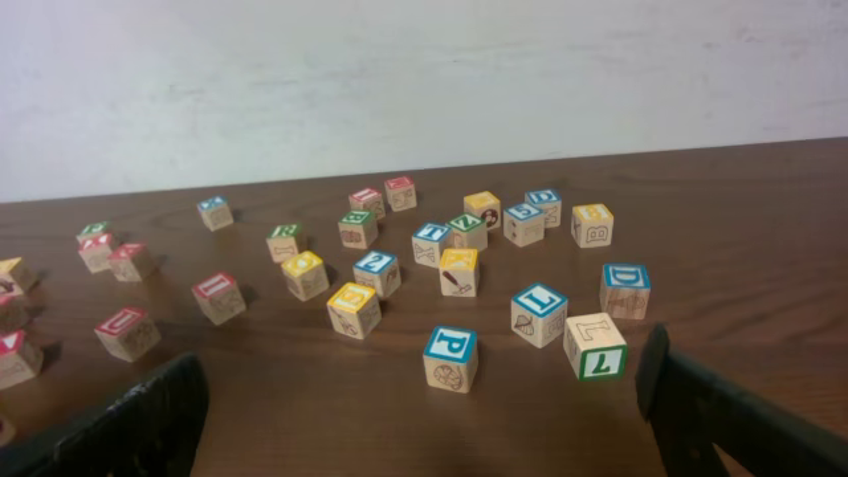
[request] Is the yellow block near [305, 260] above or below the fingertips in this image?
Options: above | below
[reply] above
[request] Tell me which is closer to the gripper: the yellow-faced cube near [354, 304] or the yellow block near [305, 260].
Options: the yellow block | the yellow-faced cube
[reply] the yellow-faced cube
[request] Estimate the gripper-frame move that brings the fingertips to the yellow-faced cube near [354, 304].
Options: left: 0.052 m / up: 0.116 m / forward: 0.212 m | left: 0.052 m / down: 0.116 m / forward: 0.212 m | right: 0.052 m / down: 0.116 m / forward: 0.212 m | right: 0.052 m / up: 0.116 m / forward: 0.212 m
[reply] left: 0.052 m / down: 0.116 m / forward: 0.212 m
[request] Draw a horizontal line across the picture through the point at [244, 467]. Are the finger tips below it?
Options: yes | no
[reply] no
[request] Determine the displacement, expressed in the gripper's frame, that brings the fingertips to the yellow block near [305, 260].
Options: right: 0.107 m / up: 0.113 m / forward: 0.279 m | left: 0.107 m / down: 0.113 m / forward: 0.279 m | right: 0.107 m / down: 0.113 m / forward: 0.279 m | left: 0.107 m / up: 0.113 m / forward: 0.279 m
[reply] left: 0.107 m / down: 0.113 m / forward: 0.279 m
